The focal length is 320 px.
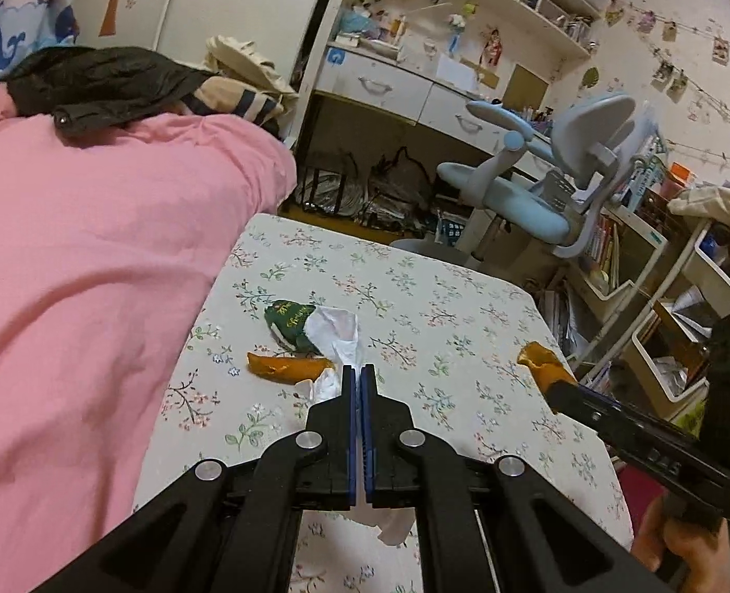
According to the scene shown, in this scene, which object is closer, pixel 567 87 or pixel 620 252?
pixel 620 252

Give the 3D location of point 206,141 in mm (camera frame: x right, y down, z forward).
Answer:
(-296, -294, 502)

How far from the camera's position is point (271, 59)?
0.871 metres

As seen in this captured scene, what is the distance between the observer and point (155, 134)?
1.419 ft

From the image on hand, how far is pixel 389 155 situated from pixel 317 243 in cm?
140.6

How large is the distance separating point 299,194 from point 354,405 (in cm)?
147.6

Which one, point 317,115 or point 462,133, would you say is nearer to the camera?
point 462,133

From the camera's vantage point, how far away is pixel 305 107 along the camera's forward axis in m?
0.966

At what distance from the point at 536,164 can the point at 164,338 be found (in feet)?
5.042

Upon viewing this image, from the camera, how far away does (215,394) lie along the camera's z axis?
0.220 m

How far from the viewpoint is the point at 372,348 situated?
32.5cm

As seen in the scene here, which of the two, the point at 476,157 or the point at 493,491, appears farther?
the point at 476,157

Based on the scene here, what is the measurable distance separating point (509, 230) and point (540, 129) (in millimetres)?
866

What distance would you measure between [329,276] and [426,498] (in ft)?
1.137

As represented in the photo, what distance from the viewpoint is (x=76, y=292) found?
16.7 cm

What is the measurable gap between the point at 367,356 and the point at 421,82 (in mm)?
1130

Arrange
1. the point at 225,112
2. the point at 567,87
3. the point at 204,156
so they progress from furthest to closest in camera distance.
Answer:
the point at 567,87 → the point at 225,112 → the point at 204,156

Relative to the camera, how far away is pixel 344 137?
5.193 feet

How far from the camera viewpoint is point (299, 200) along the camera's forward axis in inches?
57.47

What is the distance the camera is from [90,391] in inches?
5.50

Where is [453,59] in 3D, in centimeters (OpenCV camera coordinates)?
(48.8, -125.5, 131.9)

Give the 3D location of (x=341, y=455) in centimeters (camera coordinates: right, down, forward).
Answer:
(-0.6, 4.1, 7.5)

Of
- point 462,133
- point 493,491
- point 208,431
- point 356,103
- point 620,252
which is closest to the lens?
point 493,491
